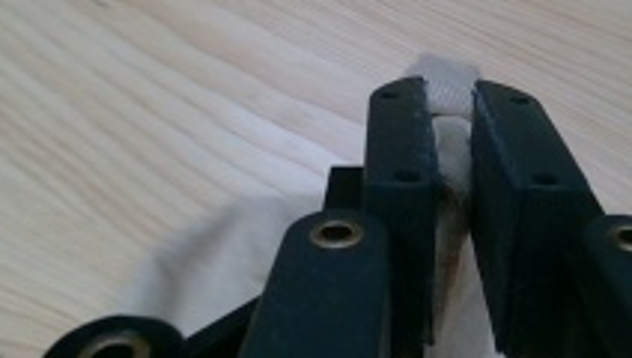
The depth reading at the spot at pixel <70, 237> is 19.5 cm.
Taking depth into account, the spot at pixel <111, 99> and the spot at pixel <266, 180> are 6.2 cm apart.
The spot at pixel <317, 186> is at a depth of 19.5 cm.
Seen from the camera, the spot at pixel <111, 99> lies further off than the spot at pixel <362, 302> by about 15.7 cm.
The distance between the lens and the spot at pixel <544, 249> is 7.5 cm.
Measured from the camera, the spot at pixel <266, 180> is 19.8 cm away.
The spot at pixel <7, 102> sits 22.3 cm from the camera.
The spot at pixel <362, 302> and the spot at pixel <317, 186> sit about 13.3 cm from each other.
